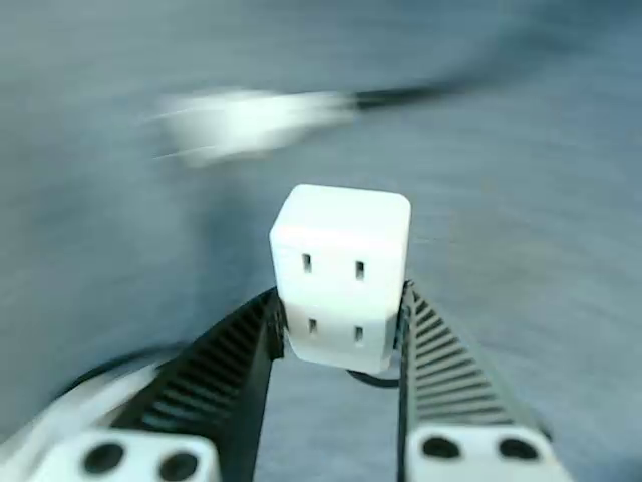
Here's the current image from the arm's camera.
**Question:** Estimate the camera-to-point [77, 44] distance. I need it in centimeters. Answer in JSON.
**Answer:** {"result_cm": 17.3}

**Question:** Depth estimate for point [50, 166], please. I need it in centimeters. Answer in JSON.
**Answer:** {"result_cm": 19.2}

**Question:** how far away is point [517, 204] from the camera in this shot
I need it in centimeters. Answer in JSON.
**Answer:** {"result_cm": 17.1}

